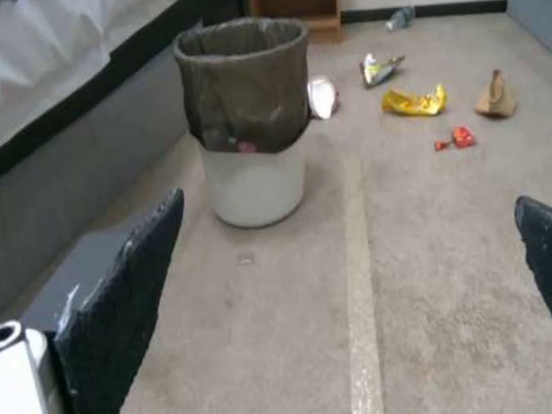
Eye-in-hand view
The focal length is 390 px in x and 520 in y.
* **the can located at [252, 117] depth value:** 665mm
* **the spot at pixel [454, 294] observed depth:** 573mm
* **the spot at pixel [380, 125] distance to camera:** 1036mm
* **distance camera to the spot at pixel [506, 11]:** 1801mm
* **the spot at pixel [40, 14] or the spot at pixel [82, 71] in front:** The spot at pixel [40, 14]
